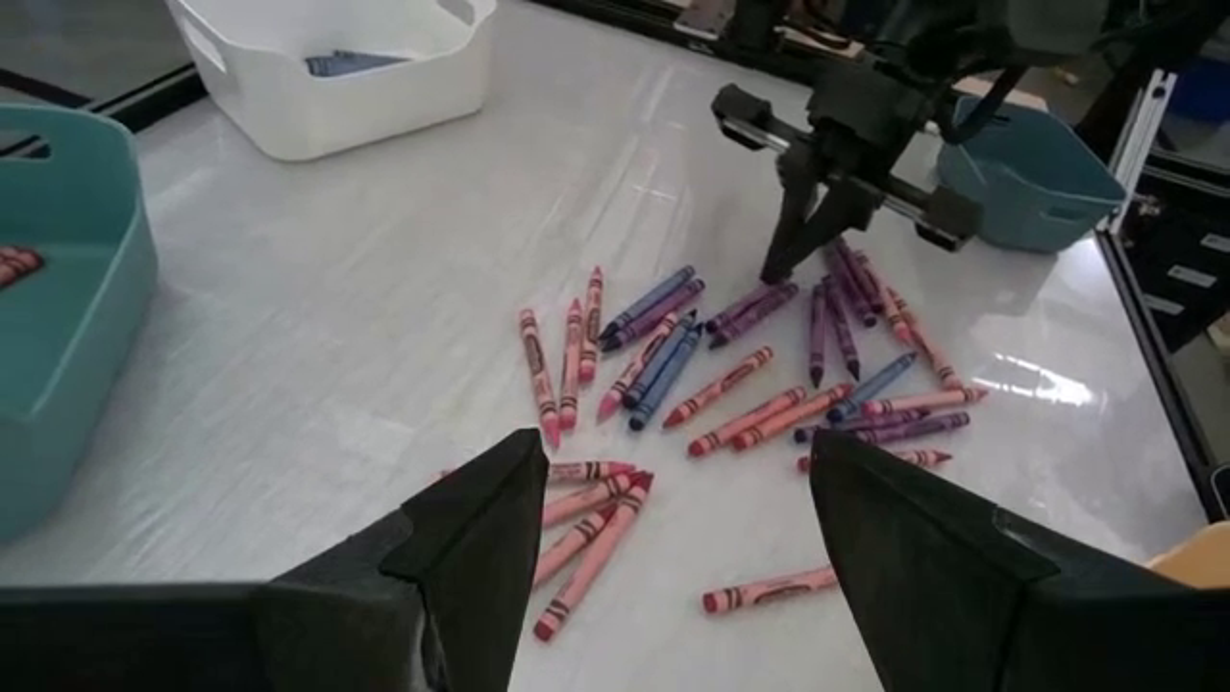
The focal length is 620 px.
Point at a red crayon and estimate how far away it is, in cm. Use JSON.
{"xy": [762, 356], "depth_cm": 38.7}
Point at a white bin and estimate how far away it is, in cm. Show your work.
Pixel: (310, 116)
Edge pixels: (204, 80), (487, 80)
Size in the image = 487 - 204 = 283 px
Real size: about 20.5 cm
Distance = focal length * real size / size in the image = 620 * 20.5 / 283 = 44.9 cm
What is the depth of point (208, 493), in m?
0.27
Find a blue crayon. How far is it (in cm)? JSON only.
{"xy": [873, 385], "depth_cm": 39.4}
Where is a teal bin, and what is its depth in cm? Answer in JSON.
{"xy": [70, 193], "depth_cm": 33.5}
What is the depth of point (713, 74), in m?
0.72
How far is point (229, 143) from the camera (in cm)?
45.1
